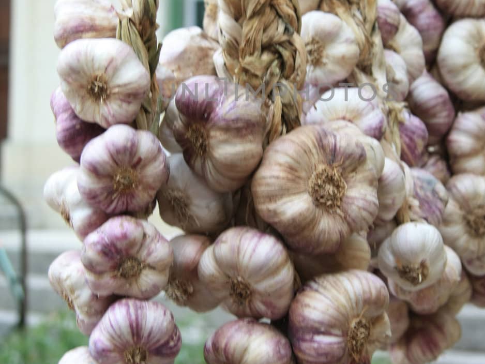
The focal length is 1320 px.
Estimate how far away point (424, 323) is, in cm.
85.4
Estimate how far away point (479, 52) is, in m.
0.888
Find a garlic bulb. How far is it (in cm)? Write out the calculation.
Location: (318, 185)
Edge pixels: (273, 225), (372, 139)
Span in pixels = sqrt((372 - 273)^2 + (225 - 139)^2) = 131 px
Actual span ≈ 6.7 cm
Depth = focal length * actual span / span in pixels = 1320 * 6.7 / 131 = 67.5 cm
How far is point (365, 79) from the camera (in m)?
0.798
